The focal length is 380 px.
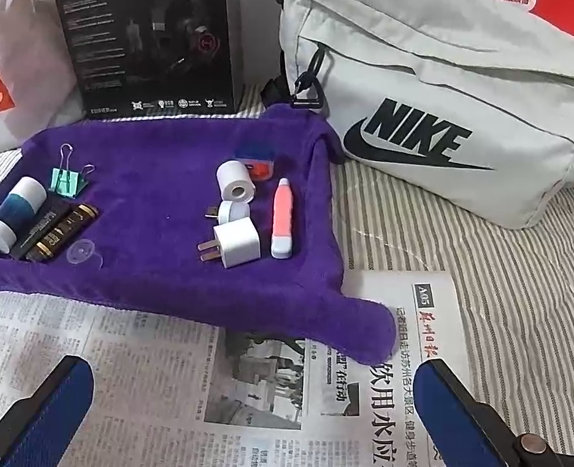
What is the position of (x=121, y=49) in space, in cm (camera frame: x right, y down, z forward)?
(-19.4, -22.6, 38.5)

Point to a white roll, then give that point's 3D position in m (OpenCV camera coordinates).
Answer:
(236, 181), at (-0.042, -0.044, 0.316)

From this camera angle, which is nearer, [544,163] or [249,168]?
[544,163]

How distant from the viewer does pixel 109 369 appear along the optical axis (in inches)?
8.99

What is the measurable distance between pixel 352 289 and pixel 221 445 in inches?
5.66

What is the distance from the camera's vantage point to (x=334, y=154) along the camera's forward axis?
375mm

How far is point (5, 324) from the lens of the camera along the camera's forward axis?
244 millimetres

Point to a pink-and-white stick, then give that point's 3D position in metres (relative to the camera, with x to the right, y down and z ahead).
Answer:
(283, 217), at (-0.003, -0.013, 0.306)

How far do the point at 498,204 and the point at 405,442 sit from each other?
0.753 feet

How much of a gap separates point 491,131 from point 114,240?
336 mm

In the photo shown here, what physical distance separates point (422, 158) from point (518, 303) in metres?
0.15

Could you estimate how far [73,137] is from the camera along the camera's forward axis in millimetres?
380

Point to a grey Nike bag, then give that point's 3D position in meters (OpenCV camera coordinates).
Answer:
[460,105], at (0.148, -0.109, 0.283)

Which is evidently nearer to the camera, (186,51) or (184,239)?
(184,239)

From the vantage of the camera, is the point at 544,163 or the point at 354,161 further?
the point at 354,161

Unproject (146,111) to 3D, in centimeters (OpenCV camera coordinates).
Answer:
(-18.2, -16.2, 45.4)

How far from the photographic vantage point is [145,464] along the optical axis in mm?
184

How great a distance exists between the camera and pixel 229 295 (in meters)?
0.24

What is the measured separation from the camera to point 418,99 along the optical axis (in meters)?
0.30

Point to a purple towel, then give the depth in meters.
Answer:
(154, 202), 0.336 meters

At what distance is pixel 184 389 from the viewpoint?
22.3 centimetres
